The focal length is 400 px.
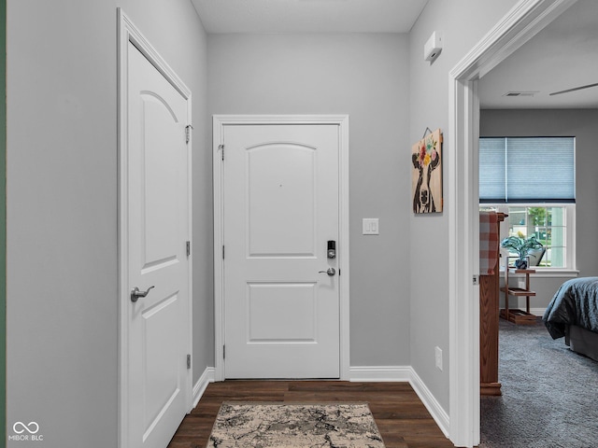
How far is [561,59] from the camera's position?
11.8 ft

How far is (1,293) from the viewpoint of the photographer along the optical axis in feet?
3.12

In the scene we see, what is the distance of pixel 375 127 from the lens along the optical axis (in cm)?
313

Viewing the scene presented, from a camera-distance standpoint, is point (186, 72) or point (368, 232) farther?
point (368, 232)

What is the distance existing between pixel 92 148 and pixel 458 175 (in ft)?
5.84

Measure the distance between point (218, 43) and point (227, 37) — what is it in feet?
0.28

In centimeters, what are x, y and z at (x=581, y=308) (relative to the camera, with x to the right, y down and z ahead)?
(259, 77, 367)

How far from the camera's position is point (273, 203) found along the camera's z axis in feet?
10.2

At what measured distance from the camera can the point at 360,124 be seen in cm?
313

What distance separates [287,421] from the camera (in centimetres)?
244

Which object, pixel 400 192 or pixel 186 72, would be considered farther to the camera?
pixel 400 192

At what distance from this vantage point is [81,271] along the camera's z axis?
1.31 meters

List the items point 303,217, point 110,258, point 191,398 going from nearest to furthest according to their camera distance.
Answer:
1. point 110,258
2. point 191,398
3. point 303,217

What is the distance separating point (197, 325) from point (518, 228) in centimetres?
468

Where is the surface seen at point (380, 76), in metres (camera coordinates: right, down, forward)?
(0.64, -1.16, 3.12)

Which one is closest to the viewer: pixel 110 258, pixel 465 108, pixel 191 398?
pixel 110 258

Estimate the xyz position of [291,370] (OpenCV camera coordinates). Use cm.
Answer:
(-6, 114, 312)

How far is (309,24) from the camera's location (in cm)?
299

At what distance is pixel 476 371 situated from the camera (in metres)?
2.19

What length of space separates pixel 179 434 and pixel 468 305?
70.4 inches

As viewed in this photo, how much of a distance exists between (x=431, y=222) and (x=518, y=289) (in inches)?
135

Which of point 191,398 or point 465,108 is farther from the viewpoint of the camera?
point 191,398

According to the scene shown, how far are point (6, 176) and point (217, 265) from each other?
2186 millimetres
